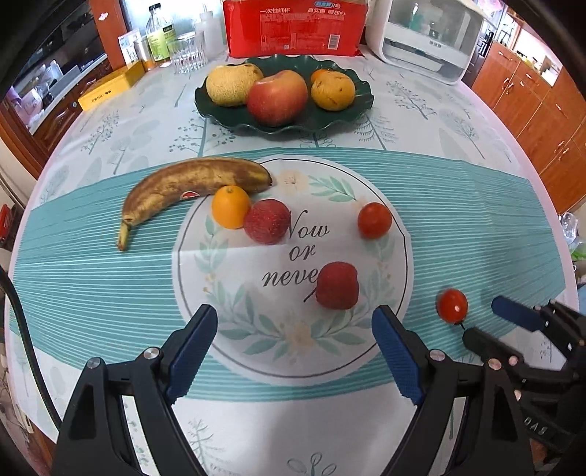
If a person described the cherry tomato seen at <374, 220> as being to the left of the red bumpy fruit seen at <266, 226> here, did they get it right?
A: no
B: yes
A
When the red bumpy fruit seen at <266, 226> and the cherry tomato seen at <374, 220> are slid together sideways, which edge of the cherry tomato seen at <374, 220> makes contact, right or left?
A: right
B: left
B
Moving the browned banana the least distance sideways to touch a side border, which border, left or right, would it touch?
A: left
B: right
A
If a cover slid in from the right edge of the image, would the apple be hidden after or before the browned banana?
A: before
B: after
A
